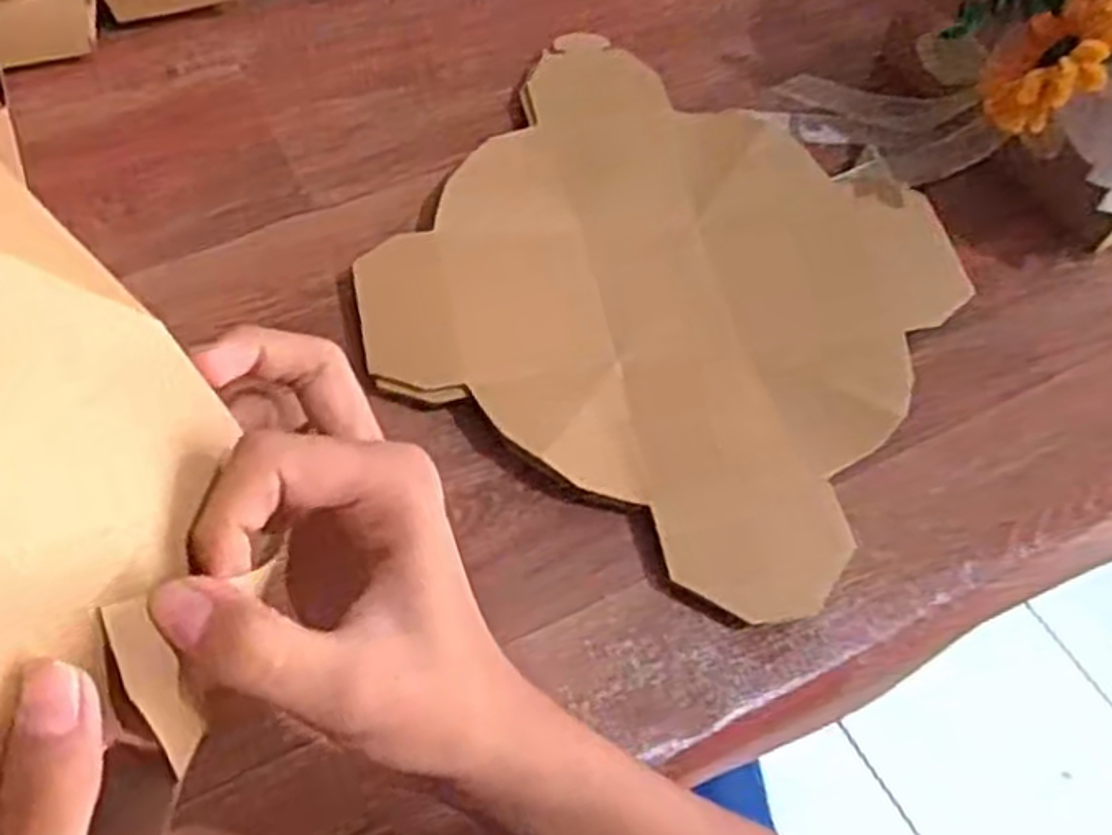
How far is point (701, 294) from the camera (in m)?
0.530
